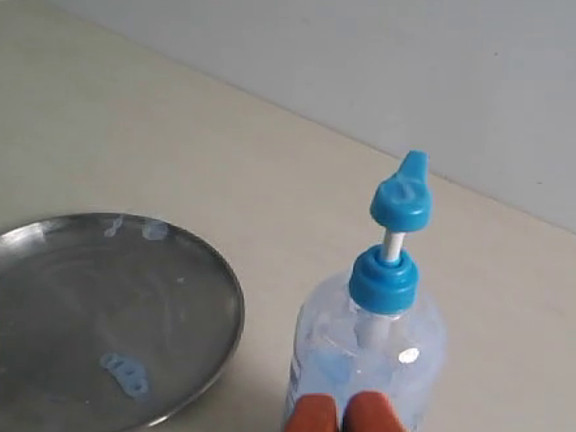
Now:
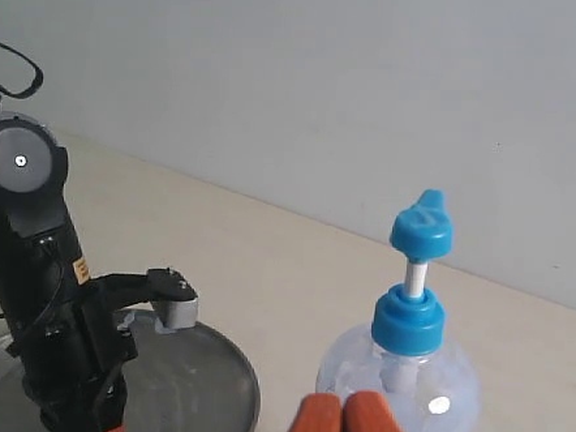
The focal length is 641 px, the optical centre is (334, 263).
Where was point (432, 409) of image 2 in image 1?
[401, 359]
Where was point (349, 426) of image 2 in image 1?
on the gripper
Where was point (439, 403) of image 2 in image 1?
[409, 354]
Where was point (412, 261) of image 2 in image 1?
[390, 231]
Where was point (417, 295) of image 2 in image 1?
[394, 259]
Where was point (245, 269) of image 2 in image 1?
[233, 172]
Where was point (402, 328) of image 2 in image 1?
[377, 290]
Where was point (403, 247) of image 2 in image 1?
[382, 219]
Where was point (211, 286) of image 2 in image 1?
[205, 189]
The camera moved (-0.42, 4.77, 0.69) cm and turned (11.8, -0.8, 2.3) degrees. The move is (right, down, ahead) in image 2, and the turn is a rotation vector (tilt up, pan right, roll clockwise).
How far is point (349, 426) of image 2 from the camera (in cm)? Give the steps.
Match in image 1: it moves with the camera, so can't triangulate
Depth by eye ≈ 10.2 cm
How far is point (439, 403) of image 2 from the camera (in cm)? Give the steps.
Match in image 1: (409, 354)
Lens distortion: small
Without the rotation = (409, 354) rotated by (-11.8, 0.8, -2.3) degrees = (429, 492)
Disparity in y = 492 - 403 = 89 px
Pixels from centre = 492 - 263 = 229 px
Depth = (focal length × move down - pixels from centre × move ahead) / disparity = (641 × 4.77 - 229 × 0.69) / 89 = (3057.57 - 158.01) / 89 = 2899.56 / 89 = 32.6 cm
